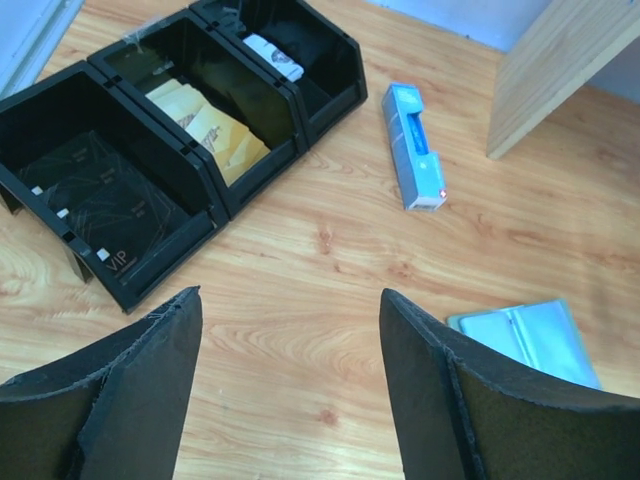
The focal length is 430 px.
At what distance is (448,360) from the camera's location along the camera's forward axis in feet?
0.288

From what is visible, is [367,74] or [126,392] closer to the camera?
[126,392]

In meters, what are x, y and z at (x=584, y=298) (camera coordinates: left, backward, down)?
(-0.311, -0.525, 0.069)

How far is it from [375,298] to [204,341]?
172 mm

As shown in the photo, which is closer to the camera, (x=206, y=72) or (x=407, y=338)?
(x=407, y=338)

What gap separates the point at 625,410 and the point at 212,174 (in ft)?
1.124

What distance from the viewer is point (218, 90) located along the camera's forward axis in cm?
45.5

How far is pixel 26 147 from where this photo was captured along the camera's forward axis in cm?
35.3

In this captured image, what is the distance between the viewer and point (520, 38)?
63.6 centimetres

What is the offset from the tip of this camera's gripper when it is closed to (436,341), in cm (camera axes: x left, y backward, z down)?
(-3.7, 5.1, 0.4)

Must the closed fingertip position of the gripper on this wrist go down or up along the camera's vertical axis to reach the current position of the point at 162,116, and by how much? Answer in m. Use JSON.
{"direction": "up", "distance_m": 0.122}

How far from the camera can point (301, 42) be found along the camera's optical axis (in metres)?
0.509

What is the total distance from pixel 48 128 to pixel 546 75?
1.756ft

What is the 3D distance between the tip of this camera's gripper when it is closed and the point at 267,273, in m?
0.264

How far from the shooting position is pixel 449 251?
1.613ft

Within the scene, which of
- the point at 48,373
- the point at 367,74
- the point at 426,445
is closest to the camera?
the point at 48,373

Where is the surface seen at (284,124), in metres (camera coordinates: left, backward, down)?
(0.036, -0.430, -0.115)

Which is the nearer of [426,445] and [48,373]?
[48,373]

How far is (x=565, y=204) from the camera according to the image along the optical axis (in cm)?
58.8

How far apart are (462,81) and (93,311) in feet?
1.869

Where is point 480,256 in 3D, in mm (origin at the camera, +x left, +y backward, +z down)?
(-182, -503, 19)

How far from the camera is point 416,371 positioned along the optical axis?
0.345 feet

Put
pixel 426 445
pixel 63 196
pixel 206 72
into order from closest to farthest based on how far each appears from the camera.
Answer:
pixel 426 445, pixel 63 196, pixel 206 72

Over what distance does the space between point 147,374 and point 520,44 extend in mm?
696

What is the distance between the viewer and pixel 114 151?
40.1 centimetres

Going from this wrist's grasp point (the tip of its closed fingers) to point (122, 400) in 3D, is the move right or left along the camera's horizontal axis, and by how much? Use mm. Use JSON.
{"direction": "left", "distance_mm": 25}

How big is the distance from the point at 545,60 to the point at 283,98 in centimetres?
34.3
